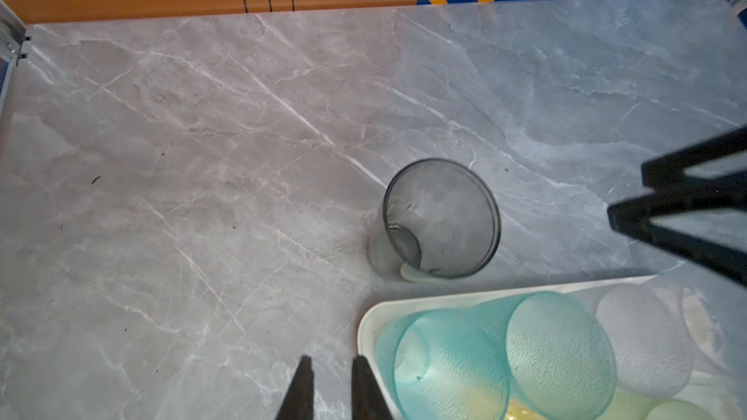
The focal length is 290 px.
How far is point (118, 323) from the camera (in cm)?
30.0
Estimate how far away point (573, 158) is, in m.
0.391
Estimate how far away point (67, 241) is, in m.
0.322
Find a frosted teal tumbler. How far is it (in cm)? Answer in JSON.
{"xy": [441, 362], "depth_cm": 19.7}
